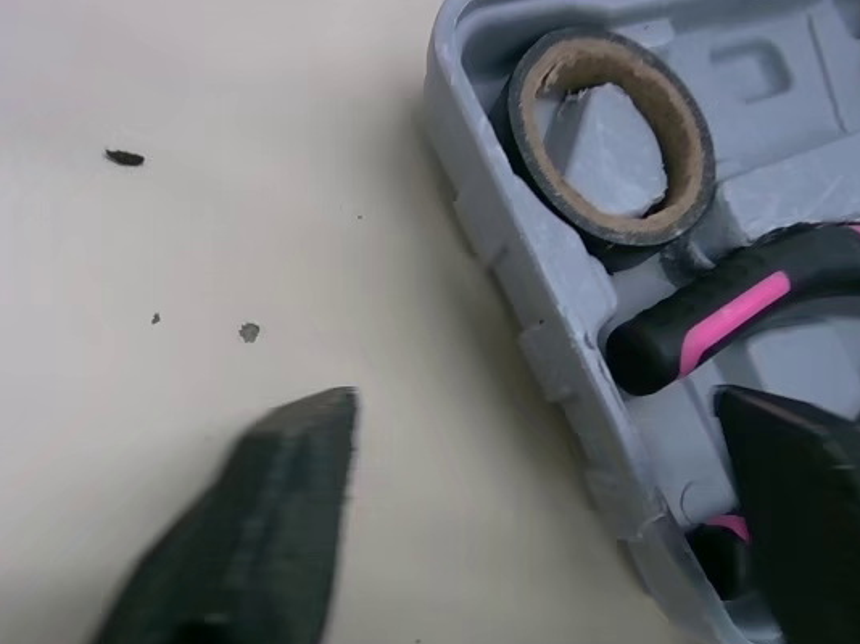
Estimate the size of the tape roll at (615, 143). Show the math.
Actual size ≈ 4.1 cm
Edges: (555, 32), (668, 242)
Apparent size = sqrt((668 - 555)^2 + (242 - 32)^2) = 238 px
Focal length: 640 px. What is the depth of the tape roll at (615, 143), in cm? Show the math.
Distance = focal length * actual size / apparent size = 640 * 4.1 / 238 = 11.0 cm
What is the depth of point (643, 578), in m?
0.110
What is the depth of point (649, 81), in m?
0.115
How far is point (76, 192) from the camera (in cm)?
9.6
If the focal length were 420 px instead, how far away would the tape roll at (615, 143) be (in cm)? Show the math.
Distance = focal length * actual size / apparent size = 420 * 4.1 / 238 = 7.2 cm
